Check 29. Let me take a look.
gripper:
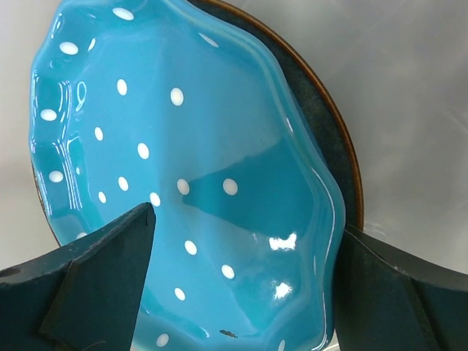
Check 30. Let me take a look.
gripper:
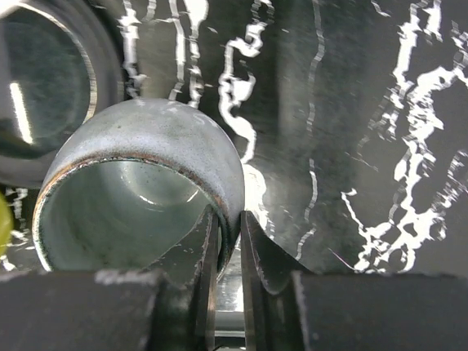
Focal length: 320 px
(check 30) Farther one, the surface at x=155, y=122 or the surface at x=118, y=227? The surface at x=118, y=227, it's more distant.
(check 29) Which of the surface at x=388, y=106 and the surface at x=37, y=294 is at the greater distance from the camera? I think the surface at x=388, y=106.
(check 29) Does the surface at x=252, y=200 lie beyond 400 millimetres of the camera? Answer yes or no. No
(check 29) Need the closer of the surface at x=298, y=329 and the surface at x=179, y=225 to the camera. Pretty sure it's the surface at x=298, y=329.
